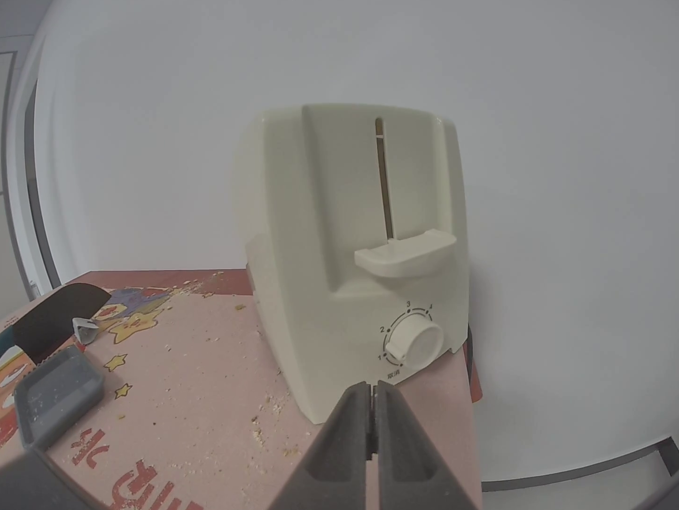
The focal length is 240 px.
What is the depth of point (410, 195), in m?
0.12
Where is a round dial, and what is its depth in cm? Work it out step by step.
Pixel: (413, 340)
Opposite edges: (399, 362), (430, 320)
Apparent size = √((430 - 399)² + (362 - 320)²) = 52 px
Physical size ≈ 2.7 cm
Distance from the camera = focal length × physical size / apparent size = 240 × 2.7 / 52 = 12.5 cm
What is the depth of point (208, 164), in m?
0.36
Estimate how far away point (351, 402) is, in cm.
7.5
